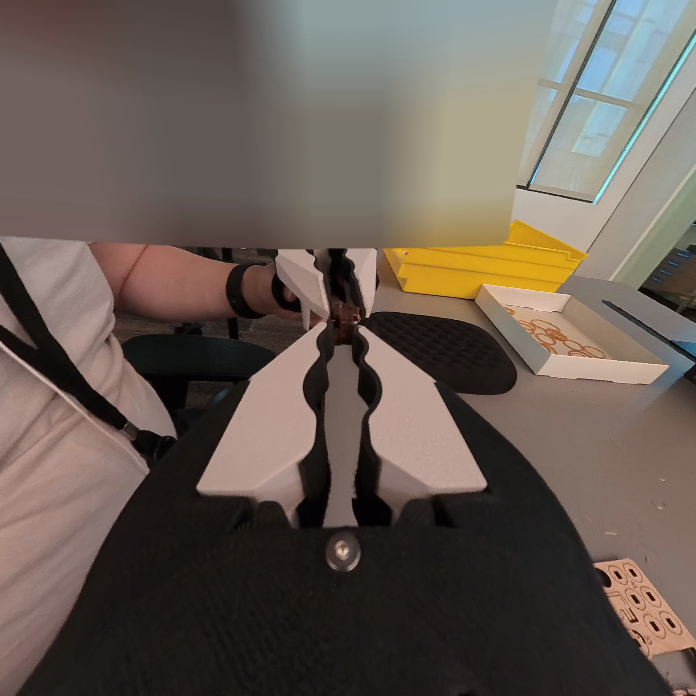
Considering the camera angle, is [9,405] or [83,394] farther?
[83,394]

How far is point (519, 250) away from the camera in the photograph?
0.441 meters

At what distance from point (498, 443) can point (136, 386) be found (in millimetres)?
305

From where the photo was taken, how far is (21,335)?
18.3 centimetres

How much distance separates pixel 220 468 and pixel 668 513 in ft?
1.138

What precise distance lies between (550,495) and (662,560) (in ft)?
0.825

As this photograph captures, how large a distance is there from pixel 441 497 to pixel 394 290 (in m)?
0.442

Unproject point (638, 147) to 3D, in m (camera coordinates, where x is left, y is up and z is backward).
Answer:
(-2.498, 1.722, -2.510)

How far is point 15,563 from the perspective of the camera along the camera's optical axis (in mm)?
156

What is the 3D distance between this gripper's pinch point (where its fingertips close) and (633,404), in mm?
392

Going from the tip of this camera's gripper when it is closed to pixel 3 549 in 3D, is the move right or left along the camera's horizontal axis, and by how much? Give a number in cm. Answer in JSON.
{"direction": "left", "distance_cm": 18.1}

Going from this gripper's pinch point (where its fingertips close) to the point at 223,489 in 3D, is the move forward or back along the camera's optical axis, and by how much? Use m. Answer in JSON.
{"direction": "back", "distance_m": 0.089}

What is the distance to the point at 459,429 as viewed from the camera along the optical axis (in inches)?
3.06

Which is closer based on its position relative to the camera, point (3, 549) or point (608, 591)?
point (3, 549)

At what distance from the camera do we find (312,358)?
10.5cm

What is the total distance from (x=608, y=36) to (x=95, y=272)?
3.609 metres

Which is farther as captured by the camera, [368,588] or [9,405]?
[9,405]

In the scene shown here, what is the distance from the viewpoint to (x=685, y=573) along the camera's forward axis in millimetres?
198

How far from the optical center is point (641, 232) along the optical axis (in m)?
2.564

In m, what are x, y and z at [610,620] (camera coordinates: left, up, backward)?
(-0.041, -0.043, -0.046)

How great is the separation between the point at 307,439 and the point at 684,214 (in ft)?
13.059

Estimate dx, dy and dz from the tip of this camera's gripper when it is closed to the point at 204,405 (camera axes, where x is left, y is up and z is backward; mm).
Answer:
(553, -236, -979)

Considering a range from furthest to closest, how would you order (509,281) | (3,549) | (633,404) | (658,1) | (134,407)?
(658,1)
(509,281)
(633,404)
(134,407)
(3,549)

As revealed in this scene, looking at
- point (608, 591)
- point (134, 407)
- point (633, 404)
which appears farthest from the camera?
point (633, 404)

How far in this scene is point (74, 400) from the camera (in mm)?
197

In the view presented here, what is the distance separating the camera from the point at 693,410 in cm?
35.1

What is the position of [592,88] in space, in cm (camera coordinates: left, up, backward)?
(-193.4, 205.2, -231.3)
